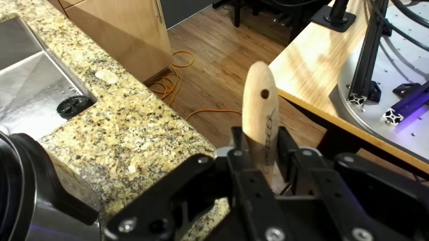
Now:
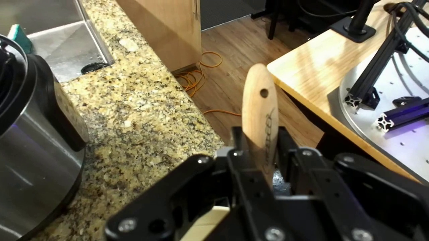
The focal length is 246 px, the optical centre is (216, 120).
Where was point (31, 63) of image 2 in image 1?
[20, 148]
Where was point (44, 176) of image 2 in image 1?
out of view
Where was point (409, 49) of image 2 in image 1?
[392, 30]
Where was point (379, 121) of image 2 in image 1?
[387, 115]
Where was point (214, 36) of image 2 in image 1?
[180, 34]
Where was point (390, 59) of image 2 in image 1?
[379, 46]
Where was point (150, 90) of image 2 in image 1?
[145, 125]
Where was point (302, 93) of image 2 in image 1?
[304, 98]
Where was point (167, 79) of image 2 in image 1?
[159, 108]
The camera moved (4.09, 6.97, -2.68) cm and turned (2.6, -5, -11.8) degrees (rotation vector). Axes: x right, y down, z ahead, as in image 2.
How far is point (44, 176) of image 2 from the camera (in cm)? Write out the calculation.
In image 1: out of view, so can't triangulate
Estimated depth: about 28.7 cm
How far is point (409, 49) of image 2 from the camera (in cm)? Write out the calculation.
In image 1: (392, 30)
Lens distortion: small
With the camera's turn undone = (392, 30) rotated by (-2.6, 5, 11.8) degrees = (439, 78)
Shift in x = 439 - 409 = 30 px
Pixels from centre = 439 - 216 = 223 px
Depth = (focal length * move right - pixels from centre * move ahead) / shift = (246 * 4.09 - 223 * (-2.68)) / 30 = (1006.14 - (-597.64)) / 30 = 1603.78 / 30 = 53.5 cm
